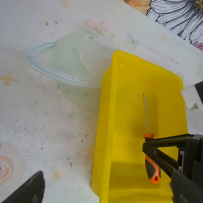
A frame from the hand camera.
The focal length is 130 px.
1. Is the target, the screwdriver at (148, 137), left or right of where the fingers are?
Right.
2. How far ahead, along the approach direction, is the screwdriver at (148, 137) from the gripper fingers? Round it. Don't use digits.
Five inches.
